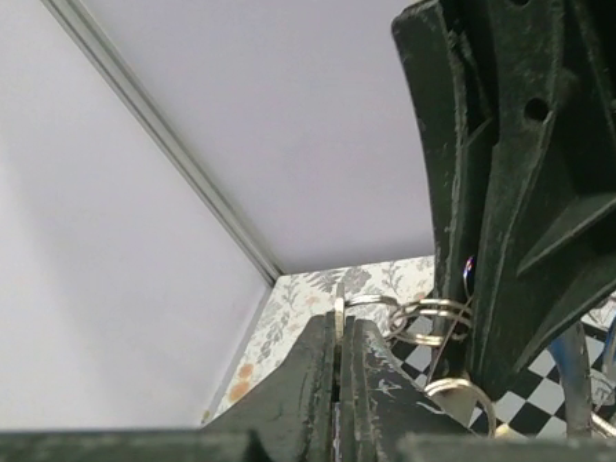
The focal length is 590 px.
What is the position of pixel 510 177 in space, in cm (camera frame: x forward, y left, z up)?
(16.4, -5.7, 1.5)

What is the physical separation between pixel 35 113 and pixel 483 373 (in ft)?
2.59

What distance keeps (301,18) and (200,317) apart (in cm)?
49.8

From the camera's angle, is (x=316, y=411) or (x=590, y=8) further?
(x=590, y=8)

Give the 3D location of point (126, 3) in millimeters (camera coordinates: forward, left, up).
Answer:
(841, 246, 309)

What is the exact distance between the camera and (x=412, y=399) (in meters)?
0.09

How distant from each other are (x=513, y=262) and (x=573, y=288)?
0.105 feet

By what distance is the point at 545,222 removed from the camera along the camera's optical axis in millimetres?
173

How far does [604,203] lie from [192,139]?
85.8 cm

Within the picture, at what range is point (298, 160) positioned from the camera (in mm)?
930

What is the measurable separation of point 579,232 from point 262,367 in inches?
33.05

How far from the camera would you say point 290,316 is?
3.335ft

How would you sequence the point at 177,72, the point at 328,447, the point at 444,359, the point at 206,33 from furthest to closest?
the point at 177,72, the point at 206,33, the point at 444,359, the point at 328,447

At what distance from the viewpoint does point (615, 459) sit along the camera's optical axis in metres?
0.03

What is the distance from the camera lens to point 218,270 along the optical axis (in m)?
1.04

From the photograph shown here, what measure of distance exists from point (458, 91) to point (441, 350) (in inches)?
3.10

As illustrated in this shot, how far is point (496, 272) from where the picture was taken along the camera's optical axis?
0.16 m

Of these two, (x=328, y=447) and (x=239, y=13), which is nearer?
(x=328, y=447)

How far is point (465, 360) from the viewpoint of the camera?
15.9cm

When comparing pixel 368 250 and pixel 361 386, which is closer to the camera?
pixel 361 386

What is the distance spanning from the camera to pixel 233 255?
1073 mm

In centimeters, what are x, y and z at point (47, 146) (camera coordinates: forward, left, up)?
(81.5, 34.2, 11.0)

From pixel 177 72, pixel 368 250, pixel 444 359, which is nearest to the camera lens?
pixel 444 359
